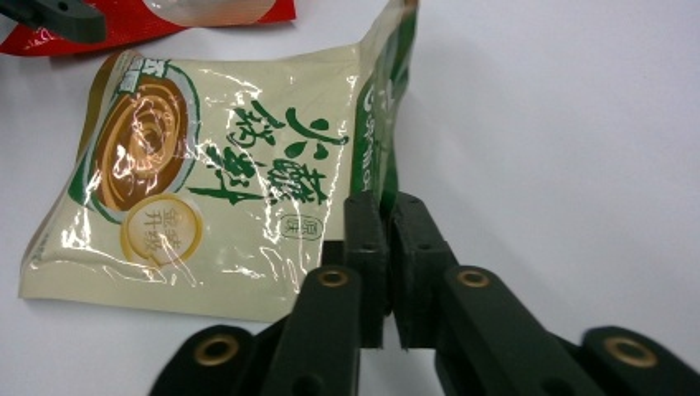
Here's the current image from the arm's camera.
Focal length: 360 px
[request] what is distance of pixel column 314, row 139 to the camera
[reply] That's 15.0 centimeters.
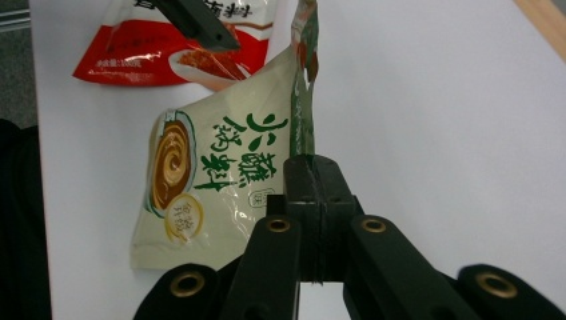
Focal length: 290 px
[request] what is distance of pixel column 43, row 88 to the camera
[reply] That's 23.7 centimeters.
